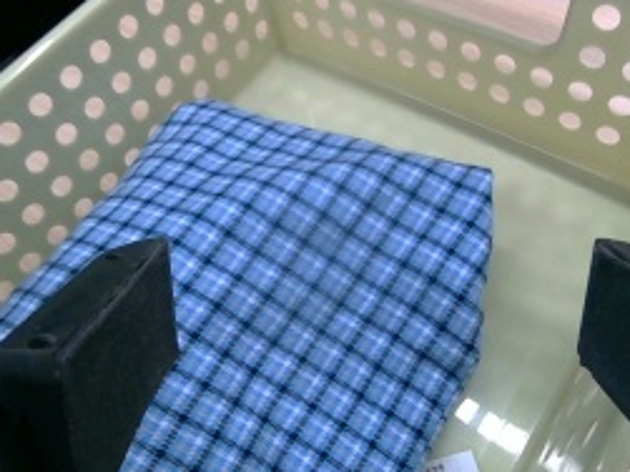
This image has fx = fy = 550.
Given the folded blue checked cloth located at 299,317 and the spot at pixel 141,352, the farther one from the lens is the folded blue checked cloth located at 299,317.
The camera is separated from the spot at pixel 244,86 by 0.28 meters.
Between the spot at pixel 156,443 and the spot at pixel 161,209, the more distant from the lens is the spot at pixel 161,209.
The distance between the lens and the spot at pixel 548,332 is 0.19 meters.
Looking through the camera, the spot at pixel 405,340 is about 0.18 meters away.
